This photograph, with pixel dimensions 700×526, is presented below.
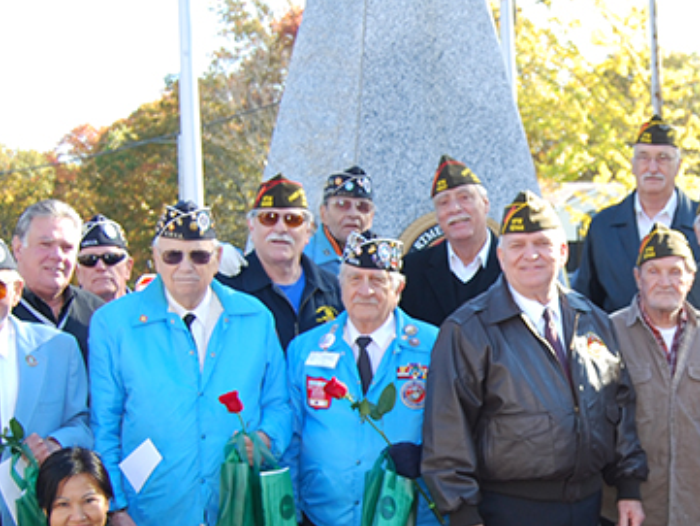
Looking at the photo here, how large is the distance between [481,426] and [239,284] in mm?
1588

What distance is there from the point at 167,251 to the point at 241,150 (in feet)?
98.1

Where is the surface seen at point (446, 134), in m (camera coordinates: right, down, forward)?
(0.57, -0.73, 7.29)

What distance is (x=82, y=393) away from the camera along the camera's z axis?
4.68 metres

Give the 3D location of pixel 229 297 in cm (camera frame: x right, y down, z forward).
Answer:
(-43, 14, 474)

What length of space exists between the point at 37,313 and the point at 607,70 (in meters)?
20.7

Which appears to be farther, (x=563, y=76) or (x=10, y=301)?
(x=563, y=76)

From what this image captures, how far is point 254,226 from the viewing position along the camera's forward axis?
5.67m

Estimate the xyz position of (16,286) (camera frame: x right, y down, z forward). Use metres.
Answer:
(-1.13, 0.09, 4.57)

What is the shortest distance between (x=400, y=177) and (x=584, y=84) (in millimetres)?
17959

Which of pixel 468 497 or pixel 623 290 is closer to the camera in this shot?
pixel 468 497

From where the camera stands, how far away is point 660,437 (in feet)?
15.8

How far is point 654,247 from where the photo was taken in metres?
4.83

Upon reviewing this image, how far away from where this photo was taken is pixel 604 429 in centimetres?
450

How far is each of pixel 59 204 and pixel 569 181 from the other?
2026cm

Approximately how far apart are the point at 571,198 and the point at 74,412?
18832 millimetres

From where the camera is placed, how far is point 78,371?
15.4ft

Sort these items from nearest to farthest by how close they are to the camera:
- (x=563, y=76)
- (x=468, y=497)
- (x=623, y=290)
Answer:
(x=468, y=497) < (x=623, y=290) < (x=563, y=76)

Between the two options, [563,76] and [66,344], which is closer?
[66,344]

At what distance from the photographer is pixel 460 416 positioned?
4.40 metres

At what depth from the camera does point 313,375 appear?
15.5ft

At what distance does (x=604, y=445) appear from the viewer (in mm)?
4491

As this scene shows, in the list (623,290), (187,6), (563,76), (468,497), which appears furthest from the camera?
(563,76)
